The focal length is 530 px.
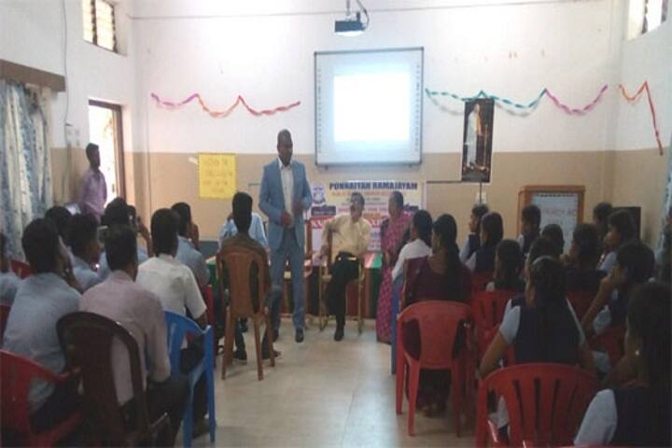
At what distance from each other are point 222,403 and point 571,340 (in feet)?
6.75

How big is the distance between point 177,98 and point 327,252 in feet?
9.69

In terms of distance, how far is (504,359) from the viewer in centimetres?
227

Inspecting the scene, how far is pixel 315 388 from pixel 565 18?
4.62 meters

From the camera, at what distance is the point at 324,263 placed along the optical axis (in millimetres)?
4801

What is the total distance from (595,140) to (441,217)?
3548 mm

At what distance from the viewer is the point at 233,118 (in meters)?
6.24

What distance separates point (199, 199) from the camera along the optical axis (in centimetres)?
643

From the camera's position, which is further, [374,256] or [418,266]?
[374,256]

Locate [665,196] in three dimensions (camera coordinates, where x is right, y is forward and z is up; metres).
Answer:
(2.54, 4.04, 0.21)

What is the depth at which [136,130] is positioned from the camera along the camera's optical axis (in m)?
6.39

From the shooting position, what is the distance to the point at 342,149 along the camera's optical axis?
6031 millimetres

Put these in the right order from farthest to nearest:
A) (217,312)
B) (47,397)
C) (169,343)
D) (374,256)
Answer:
(374,256), (217,312), (169,343), (47,397)

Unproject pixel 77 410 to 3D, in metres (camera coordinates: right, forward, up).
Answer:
(-1.00, 2.04, -0.72)

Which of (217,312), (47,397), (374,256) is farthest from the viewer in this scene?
(374,256)

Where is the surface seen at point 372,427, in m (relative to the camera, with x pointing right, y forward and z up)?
(0.20, 2.86, -1.11)

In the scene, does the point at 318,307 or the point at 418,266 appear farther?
the point at 318,307

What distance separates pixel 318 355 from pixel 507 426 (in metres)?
2.14

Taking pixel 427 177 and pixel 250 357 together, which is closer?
pixel 250 357

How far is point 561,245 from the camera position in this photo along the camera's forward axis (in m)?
3.25

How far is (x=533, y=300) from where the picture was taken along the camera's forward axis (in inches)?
79.3

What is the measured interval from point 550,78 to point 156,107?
4549 mm

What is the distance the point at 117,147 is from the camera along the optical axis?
6277mm
